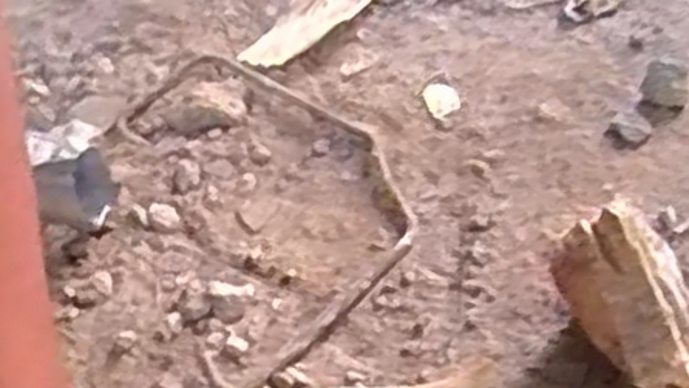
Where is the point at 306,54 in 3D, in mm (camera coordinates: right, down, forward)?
(-20, -74, 550)

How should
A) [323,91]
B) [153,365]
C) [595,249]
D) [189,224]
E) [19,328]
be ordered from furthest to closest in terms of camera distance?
[323,91] > [189,224] > [153,365] > [595,249] > [19,328]

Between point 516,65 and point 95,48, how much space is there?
0.232m

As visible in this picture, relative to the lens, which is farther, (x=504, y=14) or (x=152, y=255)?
(x=504, y=14)

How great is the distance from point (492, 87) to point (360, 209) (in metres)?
0.110

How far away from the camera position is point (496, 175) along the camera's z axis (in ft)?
1.616

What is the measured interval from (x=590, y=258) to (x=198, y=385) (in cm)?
16.1

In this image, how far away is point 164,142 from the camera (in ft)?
1.690

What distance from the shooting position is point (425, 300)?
43.9 cm

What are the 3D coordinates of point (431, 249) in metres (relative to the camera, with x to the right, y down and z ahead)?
(0.039, 0.025, 0.459)

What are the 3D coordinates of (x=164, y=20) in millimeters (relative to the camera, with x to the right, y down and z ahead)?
(-102, -98, 583)

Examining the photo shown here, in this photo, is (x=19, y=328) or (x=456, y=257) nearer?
(x=19, y=328)

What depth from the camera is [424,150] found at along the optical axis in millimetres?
505

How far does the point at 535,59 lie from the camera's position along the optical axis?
0.548 metres

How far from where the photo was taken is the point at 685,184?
18.67 inches

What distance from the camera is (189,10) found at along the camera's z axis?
597 millimetres

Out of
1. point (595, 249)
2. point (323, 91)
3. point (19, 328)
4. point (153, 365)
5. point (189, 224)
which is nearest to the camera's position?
point (19, 328)

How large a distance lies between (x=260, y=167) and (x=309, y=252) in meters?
0.061

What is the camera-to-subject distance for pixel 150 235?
0.467 metres

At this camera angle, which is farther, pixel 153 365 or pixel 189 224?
pixel 189 224

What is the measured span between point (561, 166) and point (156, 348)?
208 mm

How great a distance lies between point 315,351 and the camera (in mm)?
419

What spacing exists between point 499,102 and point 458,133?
0.101 ft
